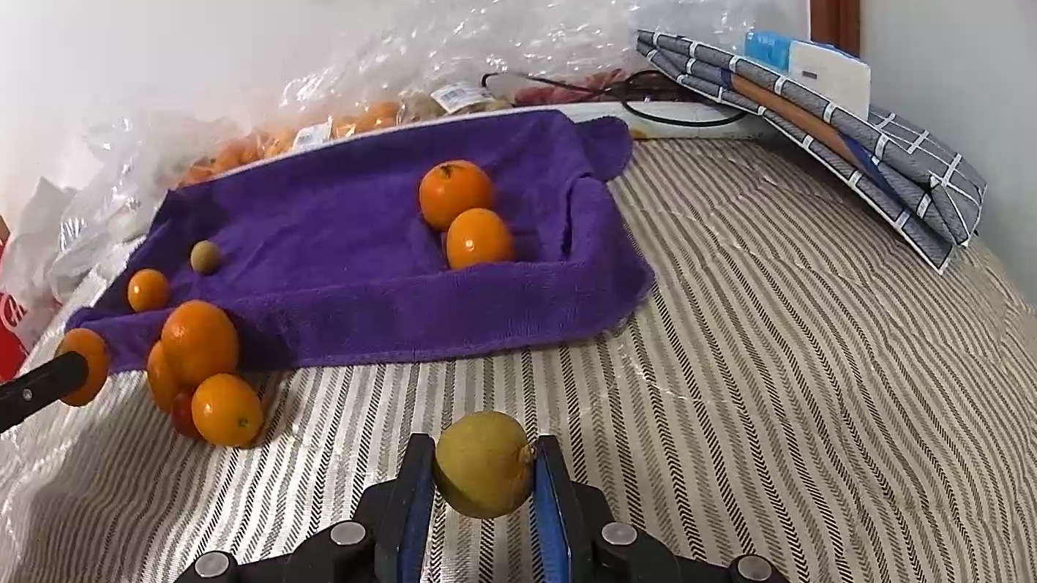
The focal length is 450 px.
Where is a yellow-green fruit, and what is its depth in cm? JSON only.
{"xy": [484, 455], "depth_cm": 10.3}
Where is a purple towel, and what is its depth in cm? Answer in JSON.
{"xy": [334, 270], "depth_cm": 25.3}
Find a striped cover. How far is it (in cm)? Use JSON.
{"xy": [797, 402], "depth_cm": 14.3}
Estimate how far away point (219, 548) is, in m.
0.14
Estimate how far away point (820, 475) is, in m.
0.12
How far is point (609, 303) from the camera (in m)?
0.18
